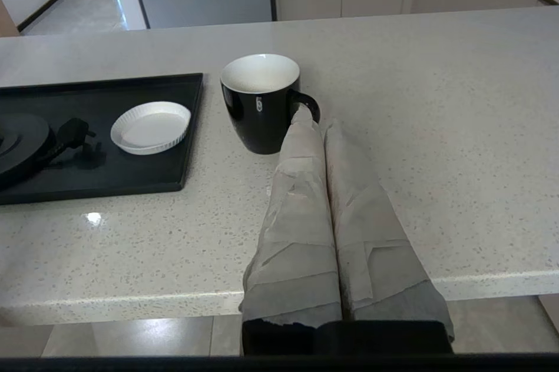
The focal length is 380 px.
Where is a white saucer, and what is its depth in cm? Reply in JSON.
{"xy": [148, 131], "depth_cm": 44.9}
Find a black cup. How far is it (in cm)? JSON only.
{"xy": [271, 69], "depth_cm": 42.0}
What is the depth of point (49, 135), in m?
0.444
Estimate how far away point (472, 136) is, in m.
0.431
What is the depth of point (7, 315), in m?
0.307
